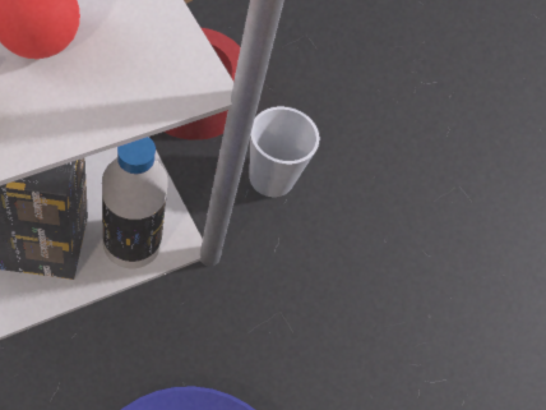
Which one is less deep in the scene, the bottle @ 133,205 or the spot at pixel 88,161?
Answer: bottle @ 133,205
In this picture, how far from the camera is the spot at pixel 280,125 (centimeters)? Leave out the unit.
Answer: 78.9
Looking at this photo, what's the depth of the cup @ 282,143 (centimeters)? Leave out the unit.
Answer: 80.8
Estimate depth: the spot at pixel 87,345. In centimeters, please. Leave out the unit.
Answer: 70.1
